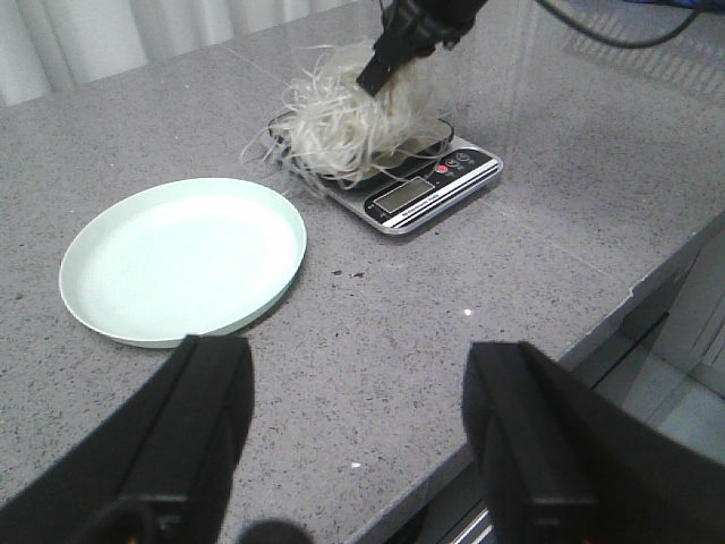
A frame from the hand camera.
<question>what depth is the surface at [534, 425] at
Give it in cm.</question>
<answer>Around 9cm.</answer>
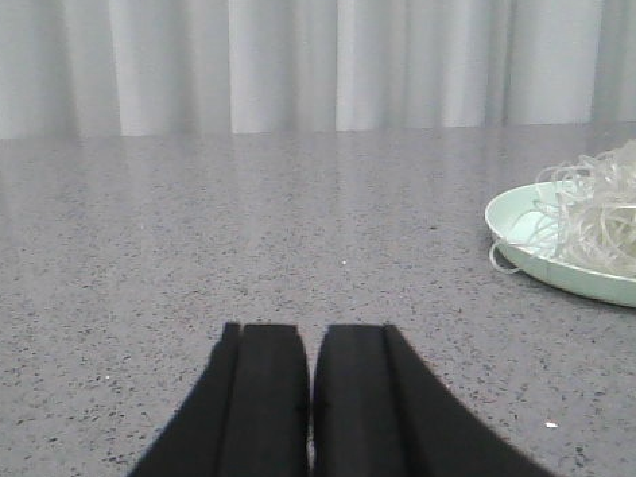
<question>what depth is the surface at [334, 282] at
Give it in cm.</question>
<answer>Around 40cm.</answer>
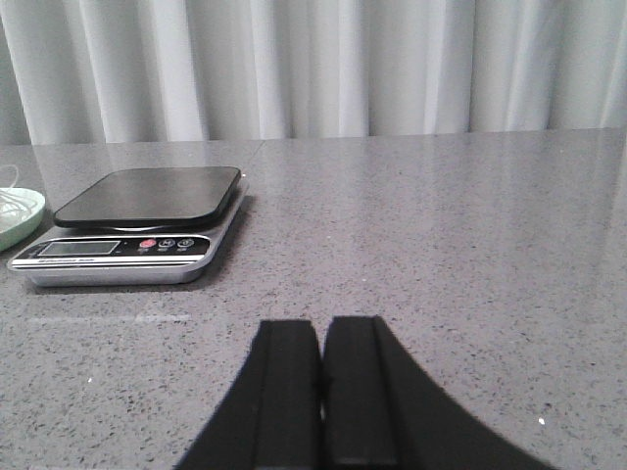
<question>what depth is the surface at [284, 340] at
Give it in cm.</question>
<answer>Around 10cm.</answer>
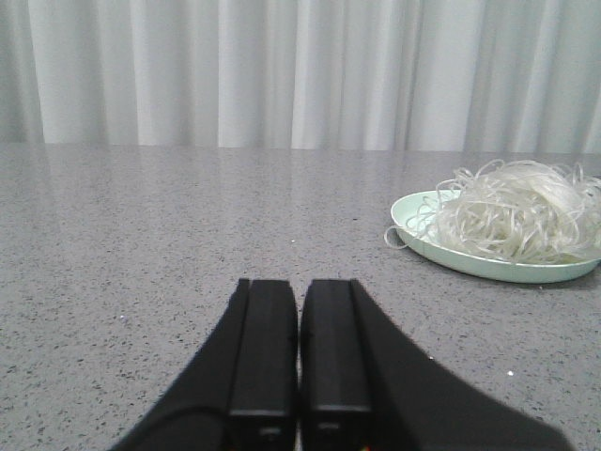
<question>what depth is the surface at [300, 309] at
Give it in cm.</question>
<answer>Around 31cm.</answer>
